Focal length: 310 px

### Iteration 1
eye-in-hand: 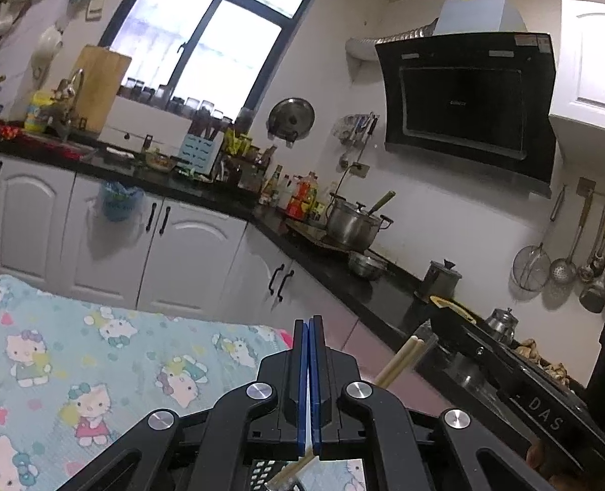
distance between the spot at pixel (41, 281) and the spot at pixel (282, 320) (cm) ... 112.6
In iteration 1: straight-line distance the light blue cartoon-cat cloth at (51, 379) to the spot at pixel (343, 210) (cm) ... 115.0
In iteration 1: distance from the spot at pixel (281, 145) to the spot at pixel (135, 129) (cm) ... 93.3

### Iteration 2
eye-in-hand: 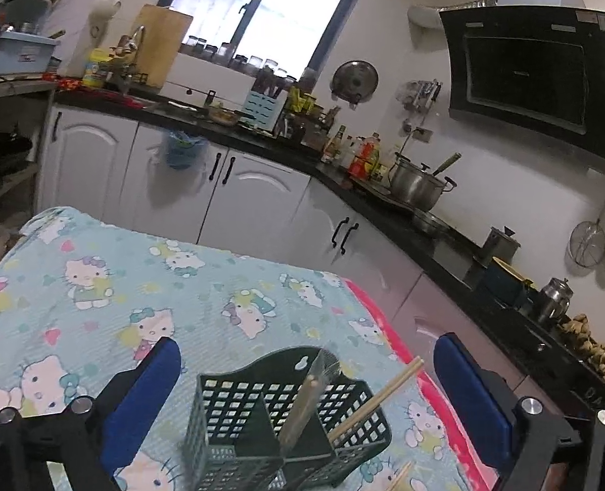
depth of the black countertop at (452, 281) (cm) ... 67.3

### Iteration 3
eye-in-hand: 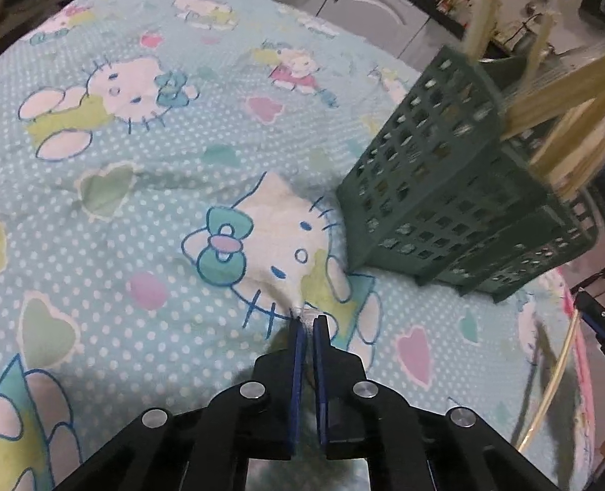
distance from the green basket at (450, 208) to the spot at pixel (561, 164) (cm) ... 7.3
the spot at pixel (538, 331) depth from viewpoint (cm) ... 26.0
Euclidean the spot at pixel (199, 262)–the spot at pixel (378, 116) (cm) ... 25.9

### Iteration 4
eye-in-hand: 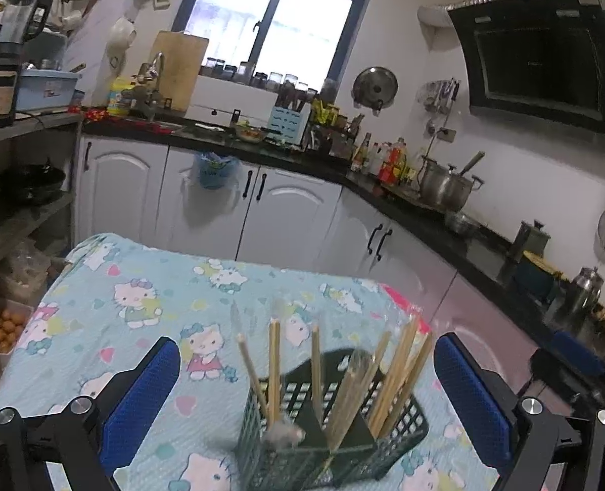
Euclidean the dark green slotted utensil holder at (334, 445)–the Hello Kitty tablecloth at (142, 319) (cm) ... 35.4
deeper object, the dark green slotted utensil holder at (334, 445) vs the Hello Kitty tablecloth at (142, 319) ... Hello Kitty tablecloth
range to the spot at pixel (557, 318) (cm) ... 53.4
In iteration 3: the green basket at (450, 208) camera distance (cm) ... 13.8

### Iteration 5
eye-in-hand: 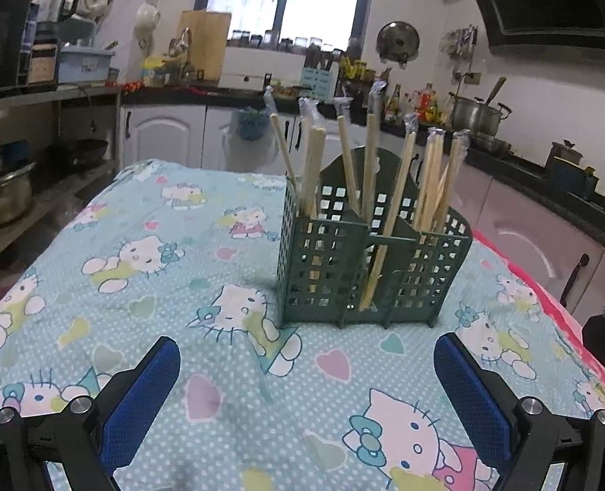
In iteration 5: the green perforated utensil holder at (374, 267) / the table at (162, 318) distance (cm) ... 19.8

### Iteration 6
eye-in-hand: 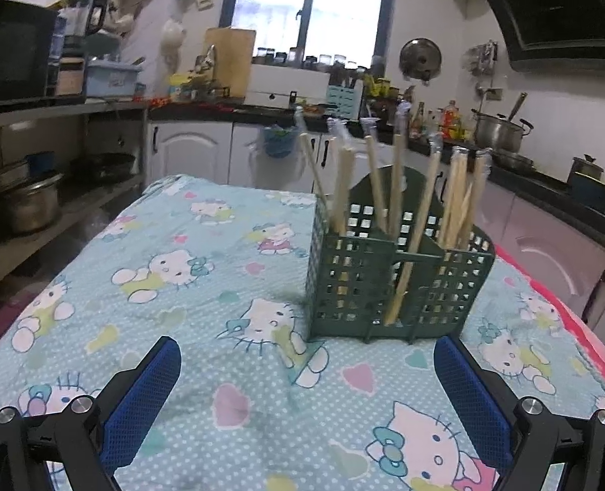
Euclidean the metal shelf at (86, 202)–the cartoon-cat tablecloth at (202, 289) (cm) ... 91.9
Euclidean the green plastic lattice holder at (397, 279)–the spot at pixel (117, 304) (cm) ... 28.2
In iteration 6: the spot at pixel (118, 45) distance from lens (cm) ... 106.0
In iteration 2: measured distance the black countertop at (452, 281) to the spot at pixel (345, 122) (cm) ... 154.2
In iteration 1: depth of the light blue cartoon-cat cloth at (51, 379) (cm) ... 32.5
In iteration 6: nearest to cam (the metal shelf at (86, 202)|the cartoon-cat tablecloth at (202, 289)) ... cartoon-cat tablecloth
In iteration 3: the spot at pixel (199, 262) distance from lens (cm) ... 13.4
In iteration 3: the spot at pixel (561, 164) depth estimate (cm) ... 11.8
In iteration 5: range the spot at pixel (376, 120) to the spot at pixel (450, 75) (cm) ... 194.4
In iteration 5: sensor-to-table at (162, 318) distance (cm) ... 25.7
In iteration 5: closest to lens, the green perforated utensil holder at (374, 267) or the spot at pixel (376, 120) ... spot at pixel (376, 120)
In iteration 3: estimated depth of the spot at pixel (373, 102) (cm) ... 32.1
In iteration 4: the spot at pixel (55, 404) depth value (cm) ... 24.1
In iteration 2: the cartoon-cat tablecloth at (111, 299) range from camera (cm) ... 40.0
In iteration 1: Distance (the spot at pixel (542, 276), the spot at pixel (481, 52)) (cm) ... 84.0
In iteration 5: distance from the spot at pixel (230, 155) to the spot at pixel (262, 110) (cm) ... 25.7
